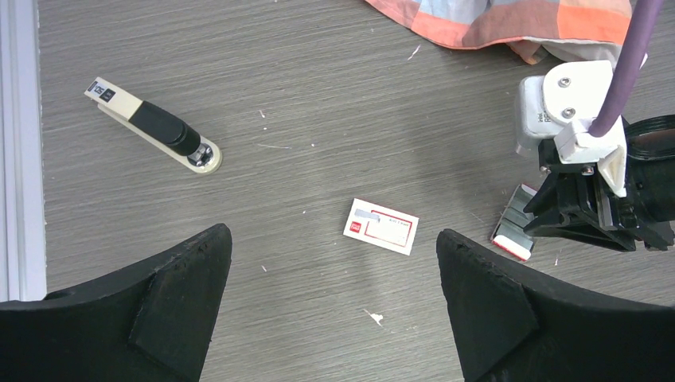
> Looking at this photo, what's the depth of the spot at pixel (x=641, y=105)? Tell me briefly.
The spot at pixel (x=641, y=105) appears at a camera distance of 38cm.
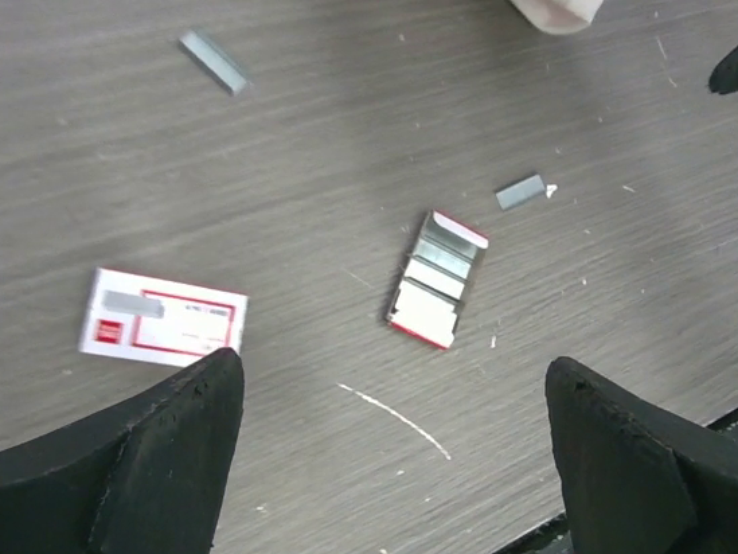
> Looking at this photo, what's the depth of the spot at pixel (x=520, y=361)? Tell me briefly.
The spot at pixel (x=520, y=361) appears at a camera distance of 35cm.
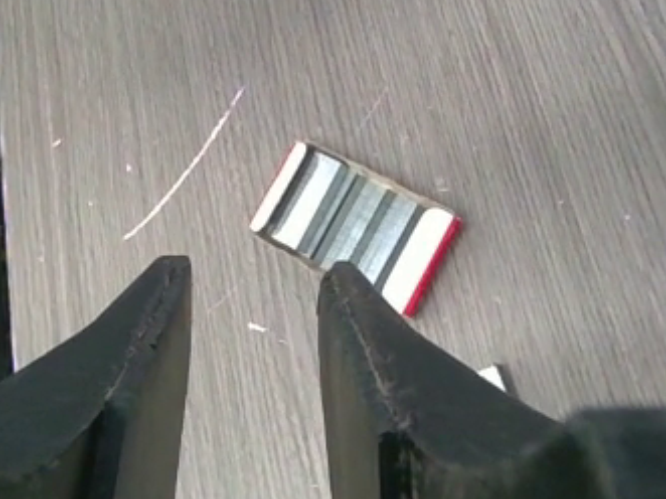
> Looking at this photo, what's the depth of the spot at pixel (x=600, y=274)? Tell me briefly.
The spot at pixel (x=600, y=274) appears at a camera distance of 29cm.
